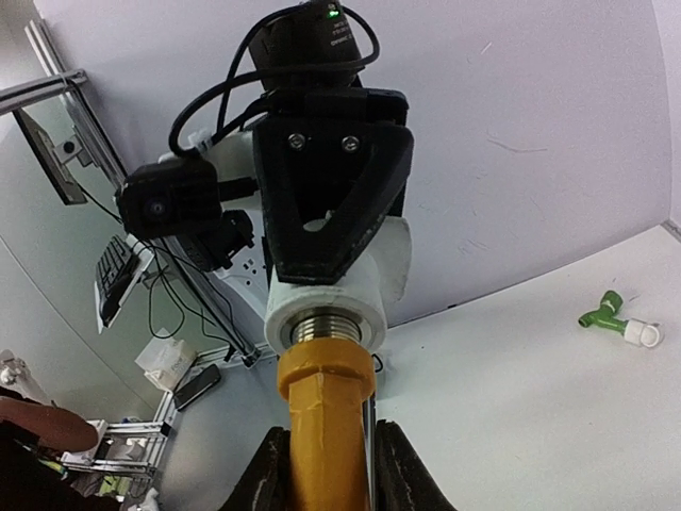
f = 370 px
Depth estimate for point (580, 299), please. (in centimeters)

56.9

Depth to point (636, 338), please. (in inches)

16.5

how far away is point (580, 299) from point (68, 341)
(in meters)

2.027

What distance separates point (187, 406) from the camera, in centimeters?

80.1

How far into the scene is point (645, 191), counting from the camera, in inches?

22.2

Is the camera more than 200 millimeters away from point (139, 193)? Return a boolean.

false

